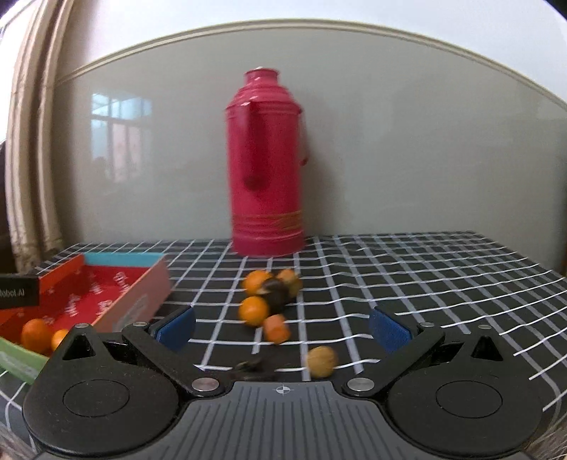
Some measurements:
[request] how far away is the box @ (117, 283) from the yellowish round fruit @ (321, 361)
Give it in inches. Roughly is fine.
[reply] 13 inches
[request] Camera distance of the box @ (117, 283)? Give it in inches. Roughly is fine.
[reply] 14 inches
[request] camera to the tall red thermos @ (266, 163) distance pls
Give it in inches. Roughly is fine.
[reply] 17 inches
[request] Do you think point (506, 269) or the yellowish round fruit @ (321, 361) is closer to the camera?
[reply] The yellowish round fruit @ (321, 361)
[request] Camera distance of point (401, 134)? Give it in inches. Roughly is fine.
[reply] 22 inches
